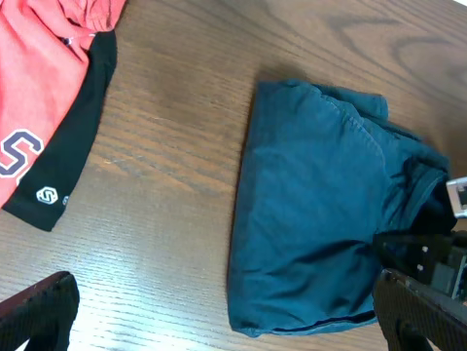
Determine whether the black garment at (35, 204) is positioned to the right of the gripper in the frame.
No.
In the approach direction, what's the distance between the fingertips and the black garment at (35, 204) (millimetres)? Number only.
194
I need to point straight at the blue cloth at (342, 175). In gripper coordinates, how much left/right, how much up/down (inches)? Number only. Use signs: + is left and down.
-5.5, 3.8
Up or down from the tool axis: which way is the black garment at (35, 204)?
down
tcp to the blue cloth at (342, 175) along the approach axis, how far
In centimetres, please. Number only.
27.5
